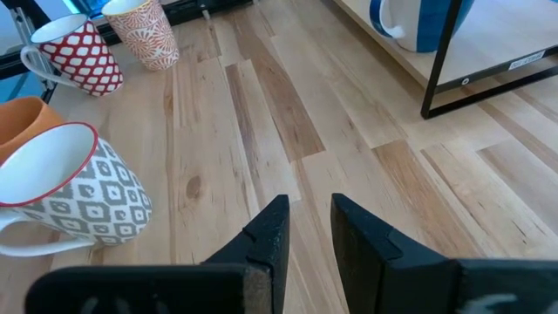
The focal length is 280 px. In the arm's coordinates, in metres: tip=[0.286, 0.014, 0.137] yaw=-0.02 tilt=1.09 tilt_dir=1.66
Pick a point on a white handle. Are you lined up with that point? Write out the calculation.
White handle: at (10, 217)
Spot straight below the gripper: (336, 304)
Offset right in the image ≈ -0.227 m
Offset up in the image ≈ 0.045 m
Image right, in the arm's axes = (cos(yaw), sin(yaw)) = (cos(-0.02), sin(-0.02)) = (1.000, -0.020)
Image up, in the arm's axes = (-sin(yaw), cos(yaw)) = (0.020, 1.000)
Move = offset right · image right + offset up · image up = -0.227 · (1.000, -0.020) + 0.045 · (0.020, 1.000) = (-0.226, 0.050) m
New position = tip + move = (0.286, 0.014) + (-0.226, 0.050) = (0.060, 0.064) m
Length of the move = √((-0.226)² + 0.050²) = 0.231 m
Lined up (within 0.02 m)? 0.231 ≥ 0.02, so no
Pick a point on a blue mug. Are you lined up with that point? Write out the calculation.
Blue mug: at (417, 14)
Spot straight below the gripper: (336, 304)
Offset right in the image ≈ 0.113 m
Offset up in the image ≈ 0.229 m
Image right, in the arm's axes = (cos(yaw), sin(yaw)) = (cos(-0.02), sin(-0.02)) = (1.000, -0.020)
Image up, in the arm's axes = (-sin(yaw), cos(yaw)) = (0.020, 1.000)
Move = offset right · image right + offset up · image up = 0.113 · (1.000, -0.020) + 0.229 · (0.020, 1.000) = (0.118, 0.227) m
New position = tip + move = (0.286, 0.014) + (0.118, 0.227) = (0.404, 0.241) m
Length of the move = √(0.118² + 0.227²) = 0.256 m
Lined up (within 0.02 m)? 0.256 ≥ 0.02, so no
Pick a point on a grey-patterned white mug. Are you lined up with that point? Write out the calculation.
Grey-patterned white mug: at (72, 188)
Spot straight below the gripper: (336, 304)
Offset right in the image ≈ -0.183 m
Offset up in the image ≈ 0.063 m
Image right, in the arm's axes = (cos(yaw), sin(yaw)) = (cos(-0.02), sin(-0.02)) = (1.000, -0.020)
Image up, in the arm's axes = (-sin(yaw), cos(yaw)) = (0.020, 1.000)
Move = offset right · image right + offset up · image up = -0.183 · (1.000, -0.020) + 0.063 · (0.020, 1.000) = (-0.182, 0.067) m
New position = tip + move = (0.286, 0.014) + (-0.182, 0.067) = (0.104, 0.081) m
Length of the move = √((-0.182)² + 0.067²) = 0.194 m
Lined up (within 0.02 m)? 0.194 ≥ 0.02, so no
